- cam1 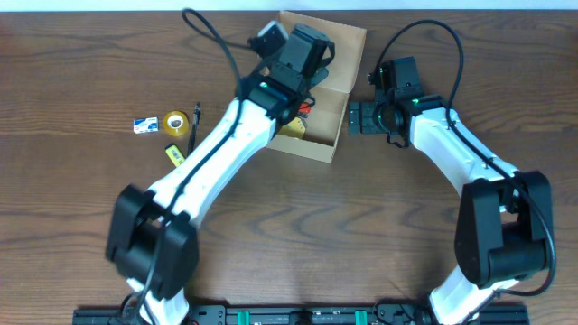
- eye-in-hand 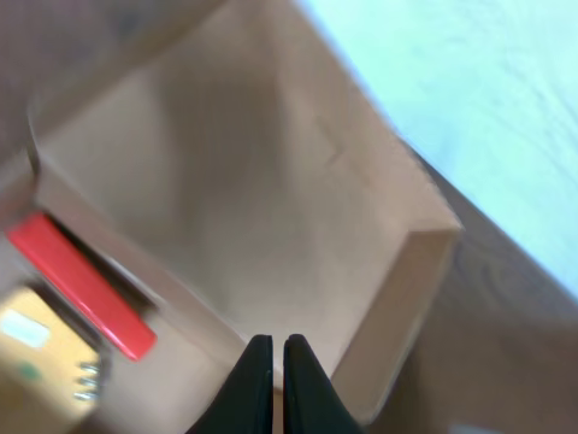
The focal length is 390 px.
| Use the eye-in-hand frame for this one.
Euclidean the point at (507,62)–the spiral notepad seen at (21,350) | 41.8 centimetres |
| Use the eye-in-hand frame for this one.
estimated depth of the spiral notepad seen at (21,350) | 21.5 centimetres |
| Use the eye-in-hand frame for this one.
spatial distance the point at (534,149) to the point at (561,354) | 40.0 centimetres |
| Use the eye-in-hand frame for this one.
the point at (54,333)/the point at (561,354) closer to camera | The point at (54,333) |
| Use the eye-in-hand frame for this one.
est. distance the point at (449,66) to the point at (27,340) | 39.2 centimetres |
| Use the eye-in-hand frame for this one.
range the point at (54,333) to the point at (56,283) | 3.4 centimetres |
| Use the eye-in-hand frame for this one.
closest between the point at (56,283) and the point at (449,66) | The point at (56,283) |
